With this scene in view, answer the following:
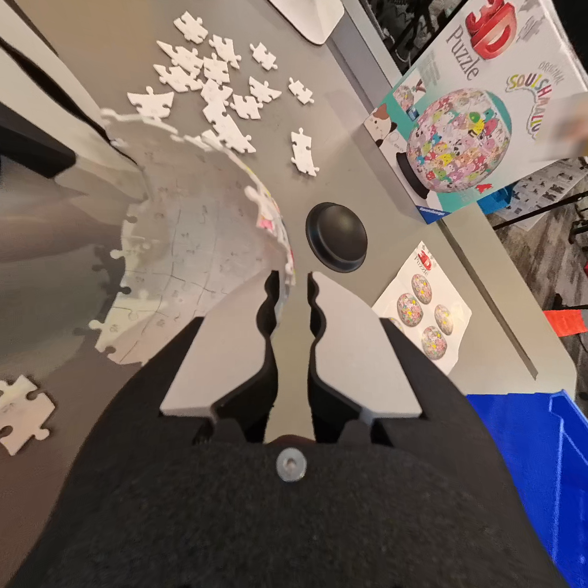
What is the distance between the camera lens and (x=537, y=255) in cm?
240.1

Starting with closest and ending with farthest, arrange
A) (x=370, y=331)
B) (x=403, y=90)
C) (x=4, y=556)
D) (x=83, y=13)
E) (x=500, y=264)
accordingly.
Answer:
(x=370, y=331) < (x=4, y=556) < (x=83, y=13) < (x=403, y=90) < (x=500, y=264)

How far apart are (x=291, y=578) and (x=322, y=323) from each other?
0.063 m

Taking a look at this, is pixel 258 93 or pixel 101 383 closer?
pixel 101 383

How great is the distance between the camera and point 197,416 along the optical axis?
0.202 feet

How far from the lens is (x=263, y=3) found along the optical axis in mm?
337

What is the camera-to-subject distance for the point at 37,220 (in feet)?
0.560

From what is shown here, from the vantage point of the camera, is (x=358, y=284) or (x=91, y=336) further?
(x=358, y=284)

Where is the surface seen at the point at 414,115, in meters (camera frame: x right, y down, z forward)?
(0.164, -0.243, 0.336)

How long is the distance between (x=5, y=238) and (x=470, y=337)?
20.86 inches

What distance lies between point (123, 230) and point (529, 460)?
40.2 centimetres

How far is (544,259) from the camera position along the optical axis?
2466 millimetres

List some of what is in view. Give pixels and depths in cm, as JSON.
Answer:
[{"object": "puzzle box", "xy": [477, 111], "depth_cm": 29.3}, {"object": "shell", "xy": [197, 235], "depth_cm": 15.8}, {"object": "blue bin", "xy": [540, 461], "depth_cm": 23.3}]

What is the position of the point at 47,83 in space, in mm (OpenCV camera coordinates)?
(-96, -82, 96)

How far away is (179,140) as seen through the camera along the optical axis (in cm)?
11.1

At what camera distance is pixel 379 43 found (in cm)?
47.1

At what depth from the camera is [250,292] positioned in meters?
0.106

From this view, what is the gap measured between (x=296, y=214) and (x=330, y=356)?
23.2 cm
